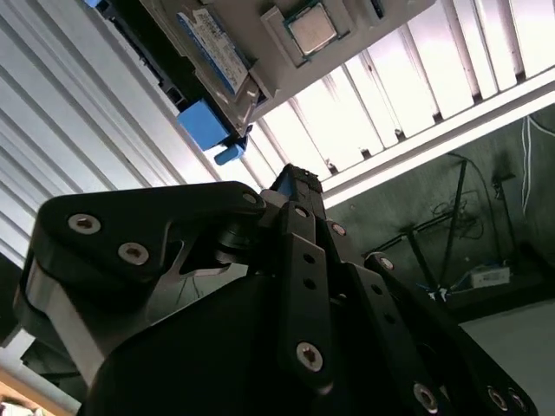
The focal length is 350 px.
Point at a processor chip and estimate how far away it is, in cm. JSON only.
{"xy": [313, 30], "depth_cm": 29.7}
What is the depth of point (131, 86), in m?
0.351
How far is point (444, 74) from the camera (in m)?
0.330
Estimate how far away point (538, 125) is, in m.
1.176
